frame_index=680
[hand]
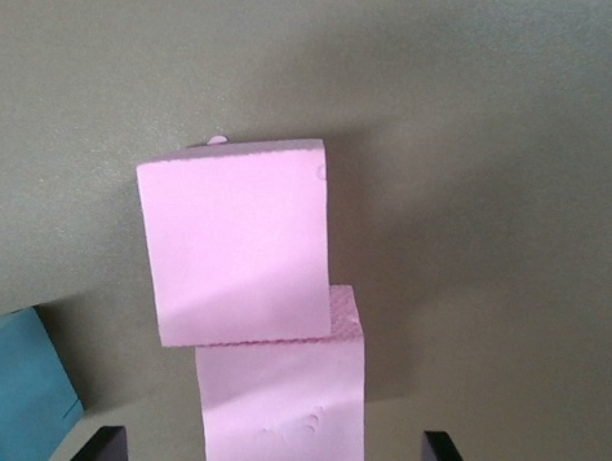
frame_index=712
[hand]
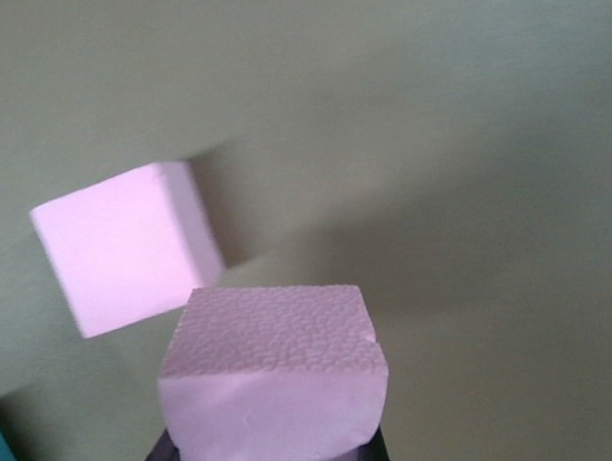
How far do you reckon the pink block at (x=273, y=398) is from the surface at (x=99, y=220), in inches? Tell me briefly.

Best guess: 5.2 inches.

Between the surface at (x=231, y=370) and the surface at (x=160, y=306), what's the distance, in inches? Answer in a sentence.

They're about 4.5 inches apart.

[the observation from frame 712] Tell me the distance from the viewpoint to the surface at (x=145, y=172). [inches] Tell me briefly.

Close to 8.5 inches.

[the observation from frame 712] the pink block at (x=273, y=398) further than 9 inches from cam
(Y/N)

N

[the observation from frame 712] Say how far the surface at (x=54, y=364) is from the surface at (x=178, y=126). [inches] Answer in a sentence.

It comes to 6.2 inches.

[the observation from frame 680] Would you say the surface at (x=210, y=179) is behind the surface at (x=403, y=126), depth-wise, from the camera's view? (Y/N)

N

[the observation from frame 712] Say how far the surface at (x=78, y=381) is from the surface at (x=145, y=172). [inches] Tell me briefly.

About 5.9 inches apart.

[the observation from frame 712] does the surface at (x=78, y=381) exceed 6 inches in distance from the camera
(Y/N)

Y

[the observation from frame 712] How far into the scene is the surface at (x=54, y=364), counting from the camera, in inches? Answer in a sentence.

Its depth is about 11.3 inches.

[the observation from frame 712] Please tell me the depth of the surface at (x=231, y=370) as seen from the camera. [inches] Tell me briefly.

Estimated at 4.8 inches.

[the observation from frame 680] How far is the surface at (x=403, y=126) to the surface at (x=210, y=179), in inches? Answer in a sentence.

It's about 3.7 inches.

